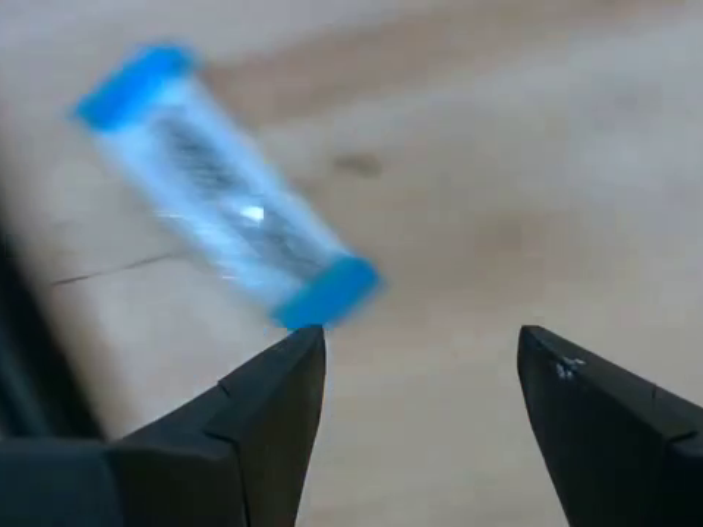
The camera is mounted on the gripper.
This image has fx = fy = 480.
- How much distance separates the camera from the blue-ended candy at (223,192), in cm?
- Depth: 14.9 centimetres.
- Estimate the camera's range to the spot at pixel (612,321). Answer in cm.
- Around 14.5 centimetres.
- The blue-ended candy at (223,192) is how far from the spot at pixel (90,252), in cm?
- Around 5.0 centimetres.
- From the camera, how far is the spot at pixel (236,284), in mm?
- The camera is 156 millimetres from the spot at pixel (236,284).
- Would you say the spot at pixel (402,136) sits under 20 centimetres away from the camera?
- Yep
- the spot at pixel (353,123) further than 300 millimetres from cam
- Nope
